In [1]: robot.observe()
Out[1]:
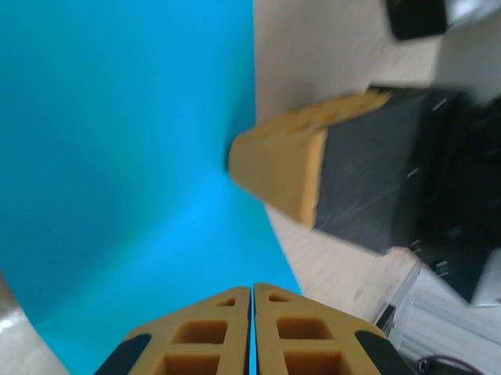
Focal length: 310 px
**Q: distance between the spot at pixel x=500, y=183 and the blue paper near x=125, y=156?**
roughly 116 millimeters

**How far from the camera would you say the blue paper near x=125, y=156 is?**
roughly 93 millimeters

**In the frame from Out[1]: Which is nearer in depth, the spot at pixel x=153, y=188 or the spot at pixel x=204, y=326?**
the spot at pixel x=204, y=326

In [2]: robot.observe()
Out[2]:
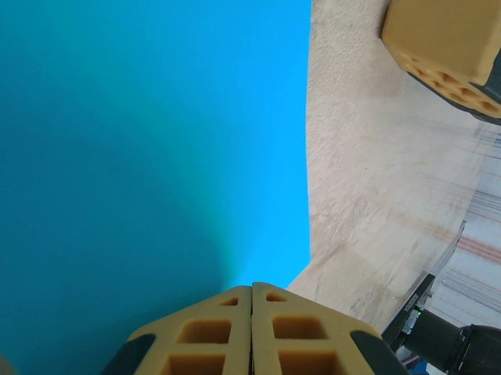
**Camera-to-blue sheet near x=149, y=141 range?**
roughly 67 millimeters

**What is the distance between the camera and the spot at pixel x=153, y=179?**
roughly 71 millimeters

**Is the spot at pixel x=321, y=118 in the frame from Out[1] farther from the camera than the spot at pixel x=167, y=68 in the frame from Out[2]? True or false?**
true

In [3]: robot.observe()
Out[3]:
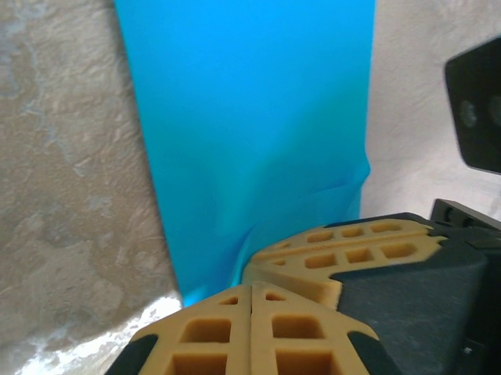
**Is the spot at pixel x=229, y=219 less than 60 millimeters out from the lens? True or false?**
false

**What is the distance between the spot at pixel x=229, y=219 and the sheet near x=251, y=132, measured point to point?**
roughly 29 millimeters

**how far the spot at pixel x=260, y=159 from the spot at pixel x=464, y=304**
roughly 69 millimeters

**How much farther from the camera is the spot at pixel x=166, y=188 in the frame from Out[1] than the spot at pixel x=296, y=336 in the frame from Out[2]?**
34 millimeters

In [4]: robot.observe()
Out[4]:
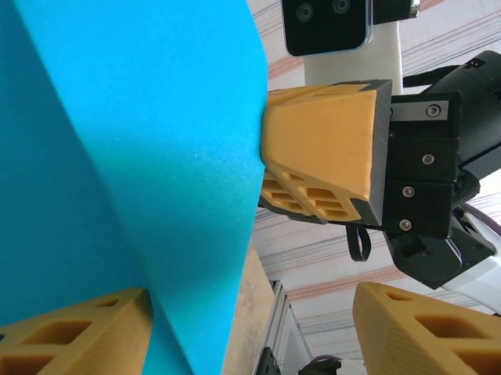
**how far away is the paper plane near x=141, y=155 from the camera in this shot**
roughly 66 millimeters

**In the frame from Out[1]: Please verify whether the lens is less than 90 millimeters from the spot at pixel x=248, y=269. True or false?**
false

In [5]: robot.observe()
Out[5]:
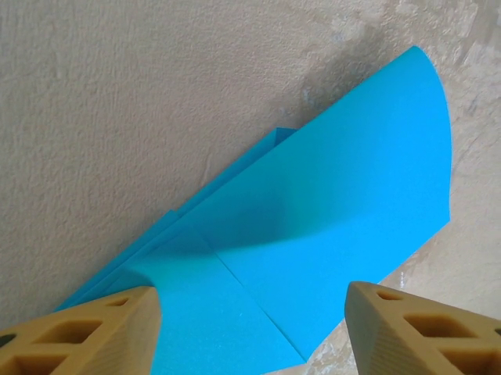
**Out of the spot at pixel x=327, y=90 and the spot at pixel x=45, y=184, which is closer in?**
the spot at pixel x=45, y=184

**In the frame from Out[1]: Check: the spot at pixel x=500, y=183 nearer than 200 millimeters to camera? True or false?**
true

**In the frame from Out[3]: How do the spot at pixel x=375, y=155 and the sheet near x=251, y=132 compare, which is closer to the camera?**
the sheet near x=251, y=132

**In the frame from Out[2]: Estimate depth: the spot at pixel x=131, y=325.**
roughly 81 millimeters

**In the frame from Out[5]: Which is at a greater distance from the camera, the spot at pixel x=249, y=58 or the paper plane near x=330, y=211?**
the paper plane near x=330, y=211

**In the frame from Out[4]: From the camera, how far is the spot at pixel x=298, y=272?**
roughly 756 millimeters

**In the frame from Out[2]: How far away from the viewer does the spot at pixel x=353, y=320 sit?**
roughly 68 millimeters

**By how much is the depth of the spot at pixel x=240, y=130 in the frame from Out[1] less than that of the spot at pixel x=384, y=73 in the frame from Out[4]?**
29 millimeters

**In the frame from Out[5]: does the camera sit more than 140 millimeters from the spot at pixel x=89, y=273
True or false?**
false

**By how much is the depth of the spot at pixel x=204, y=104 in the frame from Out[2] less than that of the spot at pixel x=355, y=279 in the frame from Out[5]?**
61 millimeters

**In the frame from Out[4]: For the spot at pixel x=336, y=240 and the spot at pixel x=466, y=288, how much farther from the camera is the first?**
roughly 453 millimeters

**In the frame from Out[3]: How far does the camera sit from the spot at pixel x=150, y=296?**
roughly 92 millimeters

